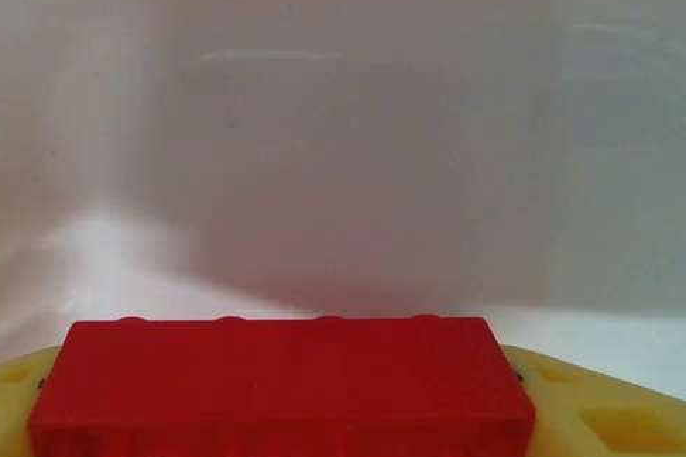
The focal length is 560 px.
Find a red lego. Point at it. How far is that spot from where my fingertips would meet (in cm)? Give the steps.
Where the fingertips would meet: at (283, 377), depth ~ 9.3 cm
Red lego: at (328, 408), depth ~ 7.1 cm
Forward = object depth - fingertip depth = 7.1 - 9.3 = -2.2 cm
Right of the fingertips ~ 0.6 cm
Down from the fingertips ~ -0.4 cm
Distance = sqrt(forward**2 + right**2 + down**2) = sqrt((-2.2)**2 + 0.6**2 + (-0.4)**2) = 2.3 cm
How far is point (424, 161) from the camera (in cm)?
10.4
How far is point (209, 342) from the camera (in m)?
0.081
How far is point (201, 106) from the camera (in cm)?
11.0
